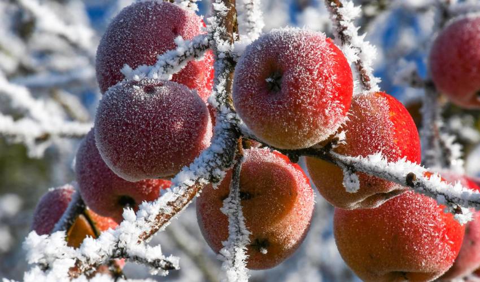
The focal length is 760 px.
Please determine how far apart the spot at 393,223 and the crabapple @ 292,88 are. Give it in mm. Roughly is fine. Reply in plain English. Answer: The real-world distance between the spot at 393,223 and the crabapple @ 292,88 is approximately 123 mm.
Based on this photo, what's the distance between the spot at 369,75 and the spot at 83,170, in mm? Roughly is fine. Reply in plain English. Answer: The actual distance between the spot at 369,75 and the spot at 83,170 is close to 175 mm.
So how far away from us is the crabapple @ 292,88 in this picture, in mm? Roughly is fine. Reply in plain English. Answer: Relative to the camera, the crabapple @ 292,88 sits at a depth of 334 mm.
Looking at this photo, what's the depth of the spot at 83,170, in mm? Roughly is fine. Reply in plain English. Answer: The image puts the spot at 83,170 at a depth of 443 mm.
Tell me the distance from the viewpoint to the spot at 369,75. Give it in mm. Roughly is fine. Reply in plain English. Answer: Along the camera's viewing axis, the spot at 369,75 is 393 mm out.
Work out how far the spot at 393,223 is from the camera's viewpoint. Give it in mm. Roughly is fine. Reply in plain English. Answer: The spot at 393,223 has a depth from the camera of 415 mm.
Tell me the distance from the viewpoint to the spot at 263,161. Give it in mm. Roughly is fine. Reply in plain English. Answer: The depth of the spot at 263,161 is 404 mm.
